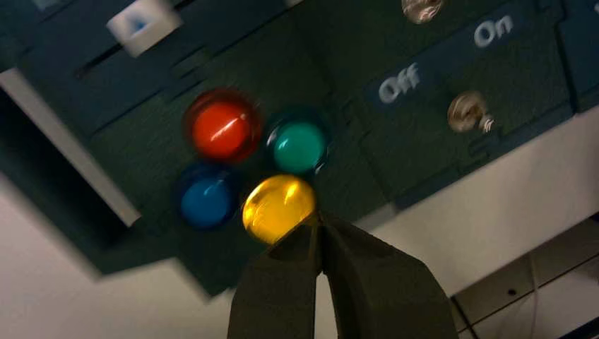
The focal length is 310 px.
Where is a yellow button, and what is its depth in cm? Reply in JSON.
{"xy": [280, 205], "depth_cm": 14.2}
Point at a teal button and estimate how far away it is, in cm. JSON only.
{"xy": [300, 144], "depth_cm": 13.5}
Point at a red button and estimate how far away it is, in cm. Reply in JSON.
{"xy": [225, 125], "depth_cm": 13.0}
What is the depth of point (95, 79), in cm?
12.4
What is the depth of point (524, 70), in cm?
14.1
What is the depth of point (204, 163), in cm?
14.0
